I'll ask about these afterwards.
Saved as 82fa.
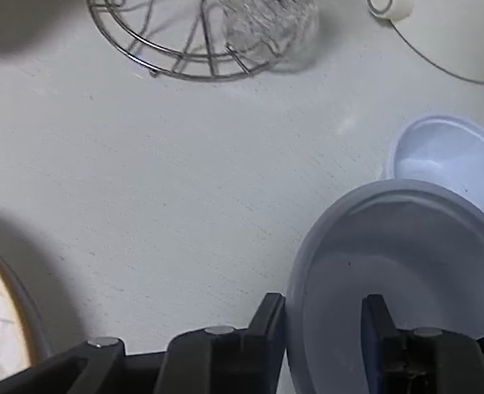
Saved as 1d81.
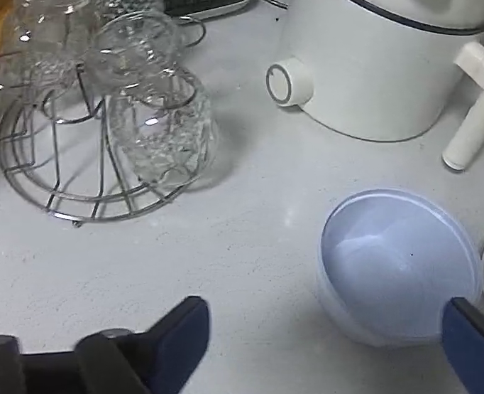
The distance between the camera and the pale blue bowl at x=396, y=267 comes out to 0.378 m.
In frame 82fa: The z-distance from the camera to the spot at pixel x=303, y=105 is 0.377 m.
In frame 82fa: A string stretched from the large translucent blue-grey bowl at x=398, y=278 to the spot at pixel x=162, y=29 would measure 0.258 m.
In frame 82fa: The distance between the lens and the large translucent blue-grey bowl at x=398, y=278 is 0.206 m.
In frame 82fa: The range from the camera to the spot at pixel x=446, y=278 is 0.206 m.
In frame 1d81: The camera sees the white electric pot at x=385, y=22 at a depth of 0.345 m.
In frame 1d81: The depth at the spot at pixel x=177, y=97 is 0.320 m.
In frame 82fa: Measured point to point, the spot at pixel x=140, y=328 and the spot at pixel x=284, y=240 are 0.105 m apart.
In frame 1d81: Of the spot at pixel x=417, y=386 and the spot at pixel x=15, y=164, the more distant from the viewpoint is the spot at pixel x=15, y=164.
